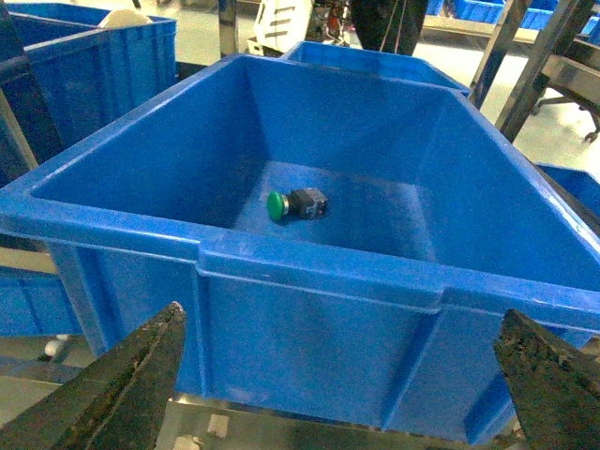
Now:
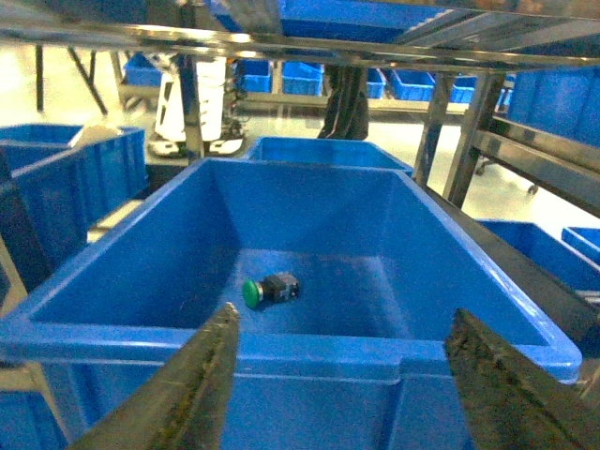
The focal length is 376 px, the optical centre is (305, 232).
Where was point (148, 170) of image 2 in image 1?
[178, 67]
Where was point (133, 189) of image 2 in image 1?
[162, 87]
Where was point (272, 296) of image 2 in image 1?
[298, 211]
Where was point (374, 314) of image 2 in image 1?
[402, 243]
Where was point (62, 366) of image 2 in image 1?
[66, 248]
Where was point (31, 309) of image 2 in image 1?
[33, 185]
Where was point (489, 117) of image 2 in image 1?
[569, 40]
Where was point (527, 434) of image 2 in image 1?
on the gripper
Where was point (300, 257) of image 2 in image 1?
[331, 175]
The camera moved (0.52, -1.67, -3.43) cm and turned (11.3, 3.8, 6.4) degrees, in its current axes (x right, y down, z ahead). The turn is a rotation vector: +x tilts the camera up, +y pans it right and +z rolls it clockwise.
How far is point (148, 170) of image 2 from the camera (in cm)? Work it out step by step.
In image 1: (178, 67)
Lens distortion: small
With the camera's turn undone = (178, 67) rotated by (-11.3, -3.8, -6.4) degrees = (145, 162)
Shift in y = 162 − 170 = -8 px, too small to triangulate
Depth ≈ 107.0 cm
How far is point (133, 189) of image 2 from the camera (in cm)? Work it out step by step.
In image 1: (162, 87)
Lens distortion: small
With the camera's turn undone = (162, 87) rotated by (-11.3, -3.8, -6.4) degrees = (130, 182)
Shift in y = 182 − 189 = -7 px, too small to triangulate
Depth ≈ 95.1 cm
